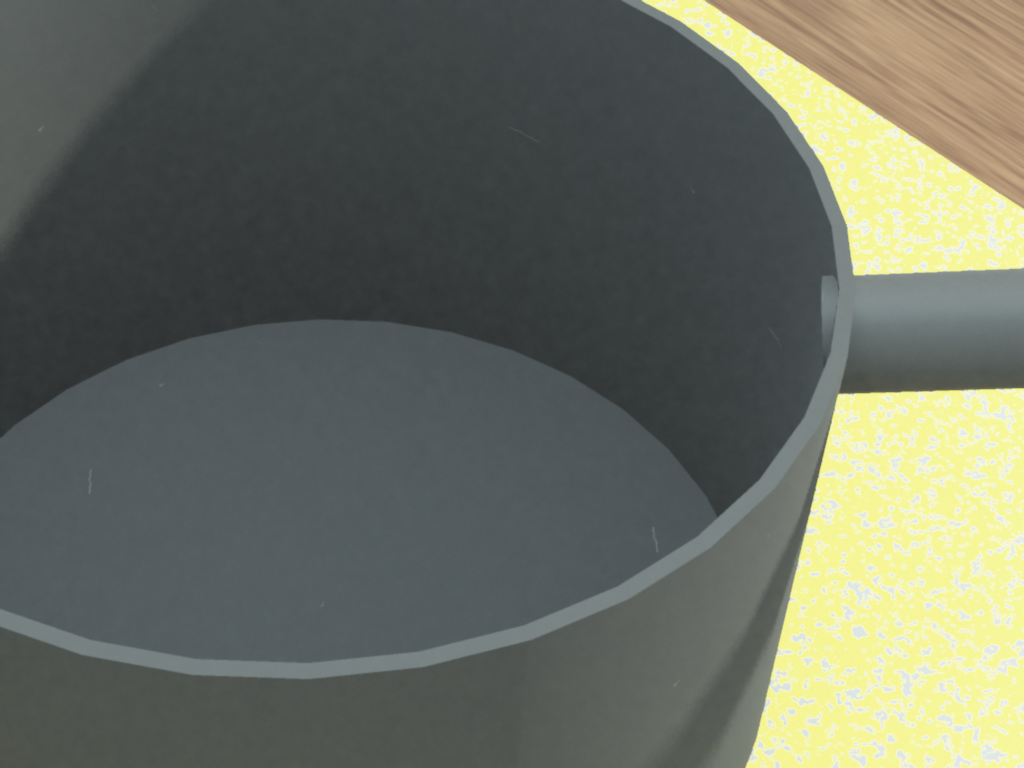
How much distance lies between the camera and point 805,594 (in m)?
0.50

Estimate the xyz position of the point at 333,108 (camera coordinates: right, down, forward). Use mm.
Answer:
(-41, -63, 502)

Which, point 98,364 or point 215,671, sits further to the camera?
point 98,364

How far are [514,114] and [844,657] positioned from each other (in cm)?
14.1

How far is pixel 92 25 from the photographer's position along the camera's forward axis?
18.45 inches

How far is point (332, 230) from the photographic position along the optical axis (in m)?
0.53

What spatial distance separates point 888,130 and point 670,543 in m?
0.17

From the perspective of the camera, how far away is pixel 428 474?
1.679 ft

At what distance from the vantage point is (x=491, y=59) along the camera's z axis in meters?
0.48

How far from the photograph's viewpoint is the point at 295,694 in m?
0.34

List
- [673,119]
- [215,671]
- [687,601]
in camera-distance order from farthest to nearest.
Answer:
1. [673,119]
2. [687,601]
3. [215,671]

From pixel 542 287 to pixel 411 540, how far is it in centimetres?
7.0

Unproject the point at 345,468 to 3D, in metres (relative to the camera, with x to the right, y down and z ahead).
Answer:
(-0.039, 0.020, 0.512)

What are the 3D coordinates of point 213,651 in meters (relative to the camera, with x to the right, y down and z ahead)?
(-0.064, 0.057, 0.474)

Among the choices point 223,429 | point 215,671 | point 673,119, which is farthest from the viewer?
point 223,429

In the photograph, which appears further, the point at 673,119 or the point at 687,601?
the point at 673,119

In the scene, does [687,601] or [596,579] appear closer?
[687,601]

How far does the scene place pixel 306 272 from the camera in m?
0.54

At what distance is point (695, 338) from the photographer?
49.0 centimetres

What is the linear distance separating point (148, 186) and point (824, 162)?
19.6 centimetres

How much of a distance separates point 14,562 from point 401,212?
0.396 ft

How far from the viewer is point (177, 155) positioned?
502 millimetres

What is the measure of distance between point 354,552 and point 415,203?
0.279 feet
